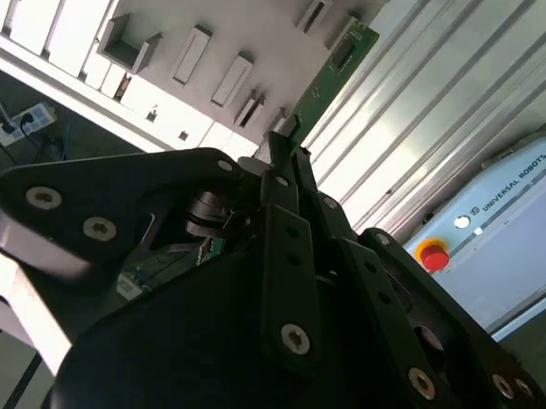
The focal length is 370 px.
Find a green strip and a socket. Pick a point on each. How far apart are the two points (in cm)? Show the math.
Green strip: at (359, 39), depth ≈ 15.2 cm
Socket: at (43, 114), depth ≈ 124.7 cm
Difference in the image plane ≈ 78.3 cm
Depth difference = 124.7 - 15.2 = 109.5 cm
Total distance = √(difference in the image plane² + depth difference²) = √(78.3² + 109.5²) = 134.6 cm
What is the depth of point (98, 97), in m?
0.393
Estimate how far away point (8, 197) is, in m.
0.068
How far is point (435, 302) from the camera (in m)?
0.100
